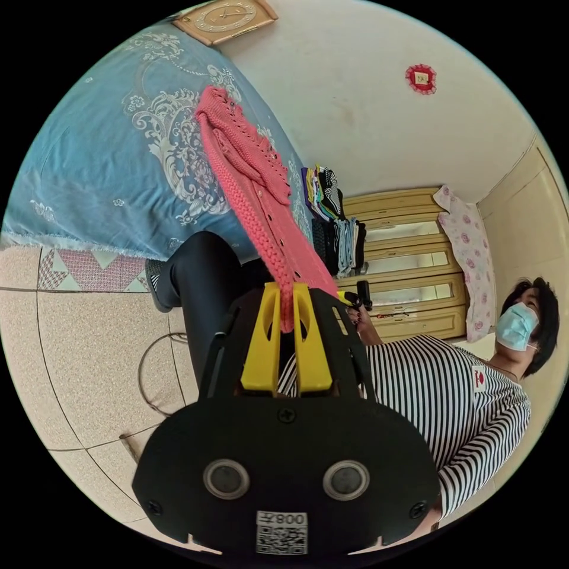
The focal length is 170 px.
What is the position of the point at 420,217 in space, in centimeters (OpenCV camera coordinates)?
(159.6, -86.2, 150.0)

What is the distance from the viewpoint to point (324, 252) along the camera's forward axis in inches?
47.17

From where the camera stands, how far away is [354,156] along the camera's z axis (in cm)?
118.7

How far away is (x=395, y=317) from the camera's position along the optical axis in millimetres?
1676

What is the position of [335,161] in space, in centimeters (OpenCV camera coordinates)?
(46.2, -120.9, 126.7)

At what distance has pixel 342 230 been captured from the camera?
1.161 meters

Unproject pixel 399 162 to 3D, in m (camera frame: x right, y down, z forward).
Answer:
(1.151, -1.291, 1.165)

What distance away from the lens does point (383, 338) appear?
5.714ft

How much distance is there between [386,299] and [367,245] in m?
0.661

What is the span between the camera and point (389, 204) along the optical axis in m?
1.654

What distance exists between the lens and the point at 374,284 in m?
1.789

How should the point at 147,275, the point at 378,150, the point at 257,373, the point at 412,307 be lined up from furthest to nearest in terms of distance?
1. the point at 412,307
2. the point at 378,150
3. the point at 147,275
4. the point at 257,373

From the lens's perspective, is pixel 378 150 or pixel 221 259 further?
pixel 378 150

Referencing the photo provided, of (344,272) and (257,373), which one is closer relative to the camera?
(257,373)

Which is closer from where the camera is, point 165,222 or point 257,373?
point 257,373

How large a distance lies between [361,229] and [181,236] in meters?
1.167

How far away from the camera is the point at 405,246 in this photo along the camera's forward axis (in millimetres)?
1621

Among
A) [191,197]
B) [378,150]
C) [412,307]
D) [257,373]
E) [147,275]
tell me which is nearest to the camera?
[257,373]

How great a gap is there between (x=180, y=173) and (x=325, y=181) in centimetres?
118.8

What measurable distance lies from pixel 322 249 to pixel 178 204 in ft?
3.475

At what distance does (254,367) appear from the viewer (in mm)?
68

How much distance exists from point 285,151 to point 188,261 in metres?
1.073

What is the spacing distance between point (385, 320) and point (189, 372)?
1.938m
